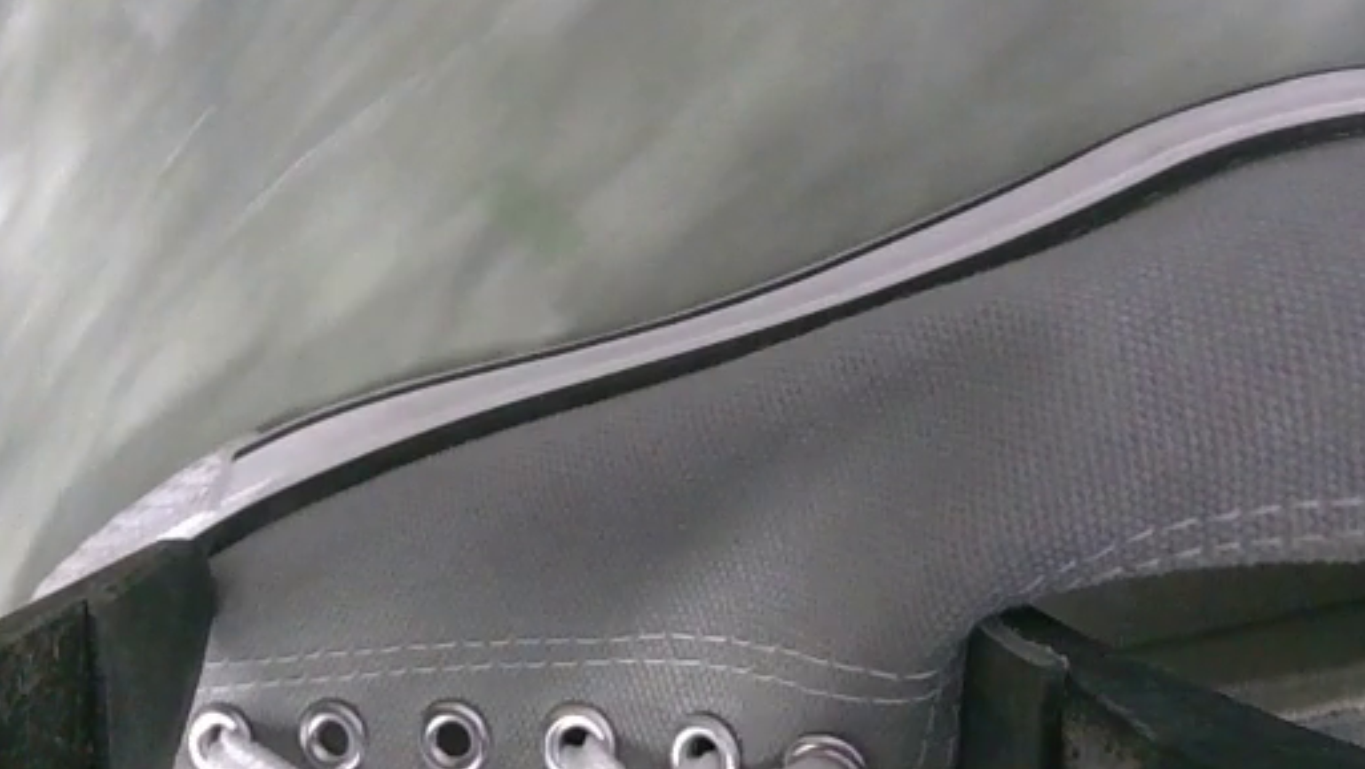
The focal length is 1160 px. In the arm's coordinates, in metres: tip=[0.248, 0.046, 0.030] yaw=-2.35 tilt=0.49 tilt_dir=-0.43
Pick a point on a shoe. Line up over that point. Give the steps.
Shoe: at (621, 565)
Spot straight below the gripper: (537, 583)
Offset right in the picture ≈ 0.012 m
Offset up in the picture ≈ 0.012 m
Picture right, in the arm's axes = (cos(yaw), sin(yaw)) = (cos(-2.35), sin(-2.35)) = (-0.703, -0.711)
Picture up, in the arm's axes = (-sin(yaw), cos(yaw)) = (0.711, -0.703)
Move = offset right * picture right + offset up * picture up = 0.012 * (-0.703, -0.711) + 0.012 * (0.711, -0.703) = (0.000, -0.017) m
Target = tip + move = (0.248, 0.046) + (0.000, -0.017) = (0.248, 0.029) m
Distance to move = sqrt(0.000^2 + (-0.017)^2) = 0.017 m
Lined up to begin with (within 0.02 m)? 0.017 < 0.02, so yes
